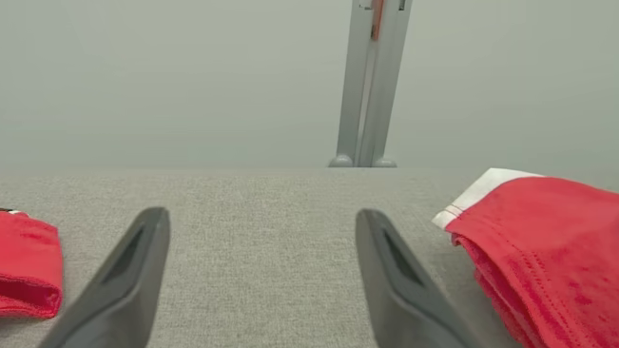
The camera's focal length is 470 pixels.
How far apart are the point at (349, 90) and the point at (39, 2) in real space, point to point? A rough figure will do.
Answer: 46 centimetres.
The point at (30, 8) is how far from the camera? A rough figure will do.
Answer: 60 centimetres.
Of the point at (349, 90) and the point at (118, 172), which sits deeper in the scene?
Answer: The point at (349, 90).
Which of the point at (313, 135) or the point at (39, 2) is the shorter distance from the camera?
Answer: The point at (39, 2).
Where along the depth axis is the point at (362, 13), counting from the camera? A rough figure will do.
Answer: 67 centimetres.
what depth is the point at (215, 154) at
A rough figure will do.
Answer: 73 centimetres.
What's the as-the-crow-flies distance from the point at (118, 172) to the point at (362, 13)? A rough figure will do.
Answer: 42 centimetres.
